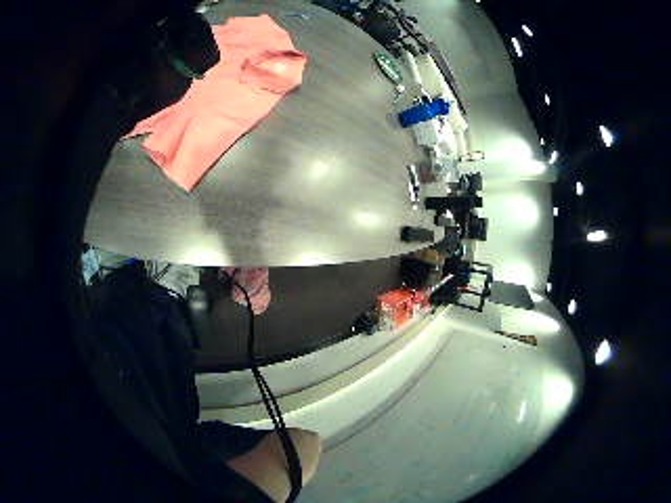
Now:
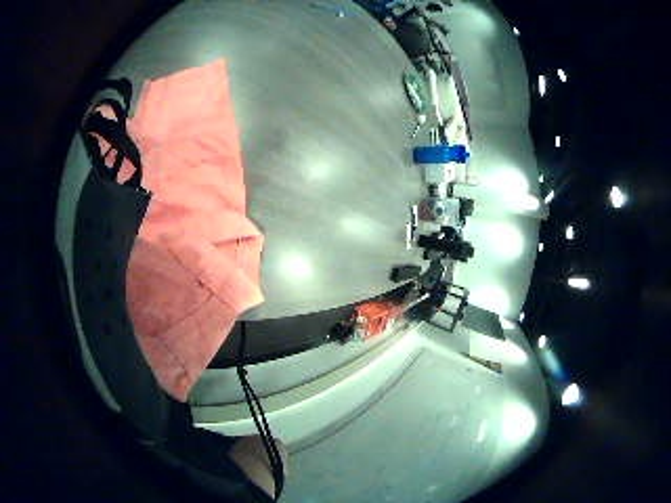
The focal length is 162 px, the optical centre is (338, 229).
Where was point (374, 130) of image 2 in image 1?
[353, 98]
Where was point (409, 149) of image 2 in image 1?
[394, 114]
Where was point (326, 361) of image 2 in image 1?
[355, 353]
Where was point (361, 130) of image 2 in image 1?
[341, 98]
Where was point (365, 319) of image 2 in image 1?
[390, 307]
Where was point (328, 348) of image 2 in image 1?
[355, 340]
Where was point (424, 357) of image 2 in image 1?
[455, 339]
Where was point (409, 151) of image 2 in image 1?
[395, 116]
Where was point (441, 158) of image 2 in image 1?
[426, 114]
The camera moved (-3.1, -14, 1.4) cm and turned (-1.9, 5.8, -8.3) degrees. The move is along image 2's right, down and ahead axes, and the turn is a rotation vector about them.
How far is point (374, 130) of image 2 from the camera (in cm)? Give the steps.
In image 1: (353, 98)
Lens distortion: too large to triangulate
Estimated depth ≈ 37.9 cm
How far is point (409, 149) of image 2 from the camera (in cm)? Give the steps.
In image 1: (394, 114)
Lens distortion: too large to triangulate
Estimated depth ≈ 51.4 cm
